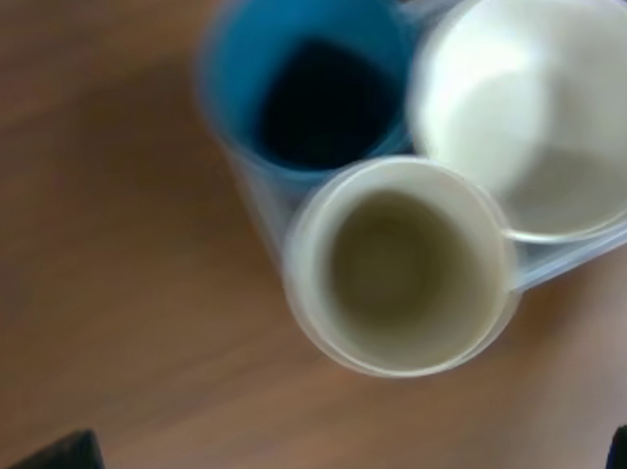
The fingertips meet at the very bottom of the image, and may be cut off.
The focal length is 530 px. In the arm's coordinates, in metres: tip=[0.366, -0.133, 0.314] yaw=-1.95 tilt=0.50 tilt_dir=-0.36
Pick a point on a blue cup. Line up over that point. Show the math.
Blue cup: at (308, 50)
Spot straight below the gripper: (363, 359)
Offset right in the picture ≈ -0.031 m
Offset up in the picture ≈ 0.158 m
Picture right, in the arm's axes = (cos(yaw), sin(yaw)) = (cos(-1.95), sin(-1.95)) = (-0.370, -0.929)
Picture up, in the arm's axes = (-sin(yaw), cos(yaw)) = (0.929, -0.370)
Move = offset right * picture right + offset up * picture up = -0.031 * (-0.370, -0.929) + 0.158 * (0.929, -0.370) = (0.158, -0.030) m
New position = tip + move = (0.366, -0.133) + (0.158, -0.030) = (0.524, -0.163) m
Distance to move = sqrt(0.158^2 + (-0.030)^2) = 0.161 m
Lined up already (within 0.02 m)? 0.161 >= 0.02, so no
